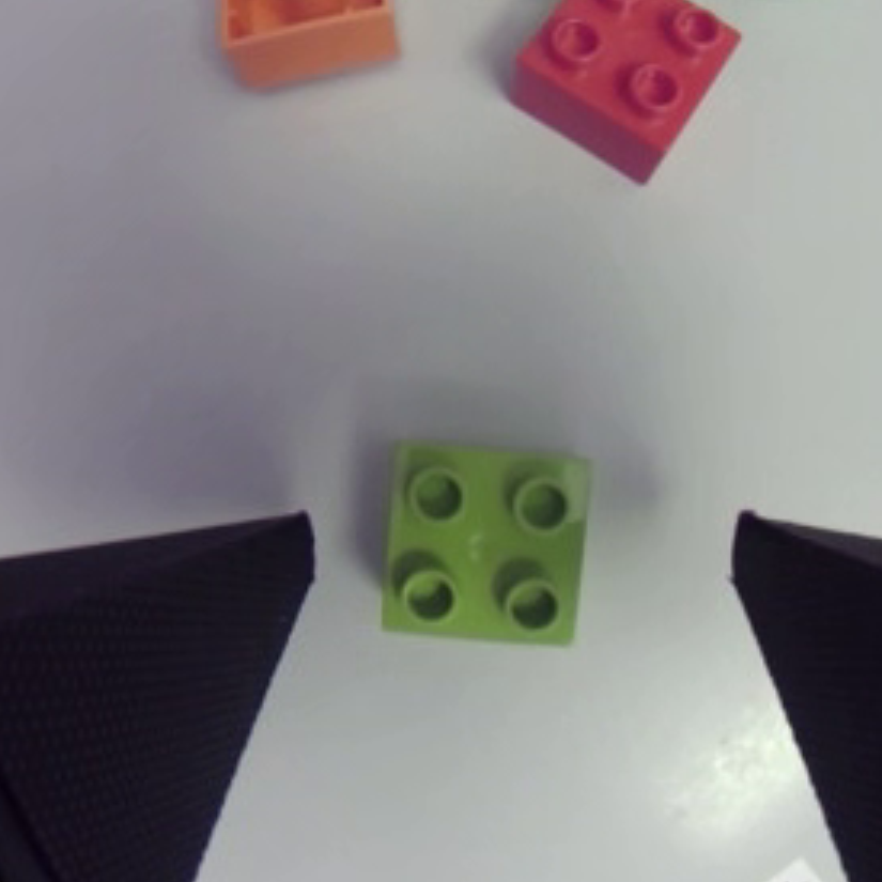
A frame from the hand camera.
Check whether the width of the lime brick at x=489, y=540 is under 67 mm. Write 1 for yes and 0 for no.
1

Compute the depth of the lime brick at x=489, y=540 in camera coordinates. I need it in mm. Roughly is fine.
around 113 mm

